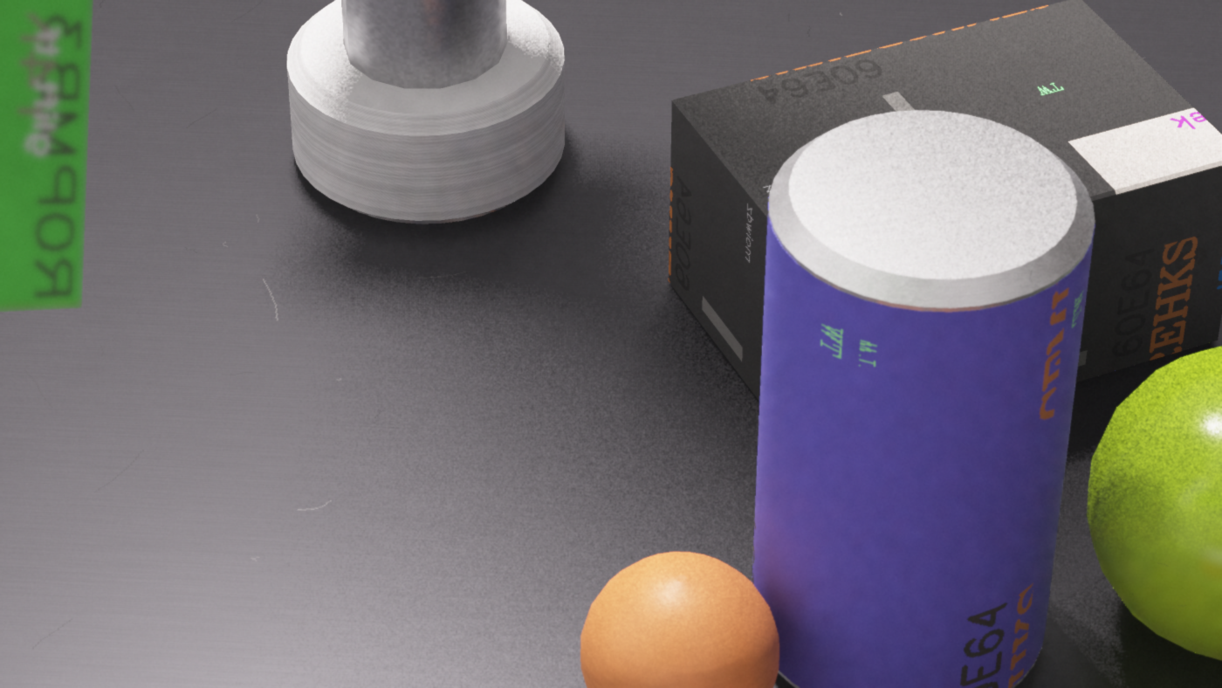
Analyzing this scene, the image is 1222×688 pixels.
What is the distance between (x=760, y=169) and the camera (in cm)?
76.6

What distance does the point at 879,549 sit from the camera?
668 mm

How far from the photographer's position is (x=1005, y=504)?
2.179 ft

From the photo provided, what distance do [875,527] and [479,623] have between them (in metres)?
0.108

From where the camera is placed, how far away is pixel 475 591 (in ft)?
2.411

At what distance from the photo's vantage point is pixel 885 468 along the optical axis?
0.654 meters

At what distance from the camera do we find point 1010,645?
0.694 m

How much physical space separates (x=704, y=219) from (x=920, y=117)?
0.128 metres

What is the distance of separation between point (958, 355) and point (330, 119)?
0.815 feet

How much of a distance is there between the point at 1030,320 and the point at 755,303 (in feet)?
0.480

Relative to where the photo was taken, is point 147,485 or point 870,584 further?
point 147,485

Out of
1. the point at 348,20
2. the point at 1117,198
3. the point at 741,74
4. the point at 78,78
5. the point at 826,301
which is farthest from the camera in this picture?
the point at 741,74

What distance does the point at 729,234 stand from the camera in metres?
0.777

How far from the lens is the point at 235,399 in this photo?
788 millimetres

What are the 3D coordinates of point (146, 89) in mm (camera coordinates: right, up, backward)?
(-129, 71, -893)

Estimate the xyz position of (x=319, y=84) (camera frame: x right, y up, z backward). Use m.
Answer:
(-0.075, 0.067, -0.834)

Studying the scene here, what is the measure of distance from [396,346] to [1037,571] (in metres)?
0.192

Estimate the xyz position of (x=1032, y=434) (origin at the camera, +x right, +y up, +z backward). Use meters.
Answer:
(0.086, -0.018, -0.657)

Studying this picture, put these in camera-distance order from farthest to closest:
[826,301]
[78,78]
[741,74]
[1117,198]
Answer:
[741,74]
[1117,198]
[826,301]
[78,78]

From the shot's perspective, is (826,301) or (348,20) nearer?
(826,301)

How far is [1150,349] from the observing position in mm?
798

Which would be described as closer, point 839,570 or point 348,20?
point 839,570

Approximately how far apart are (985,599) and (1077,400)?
122 mm
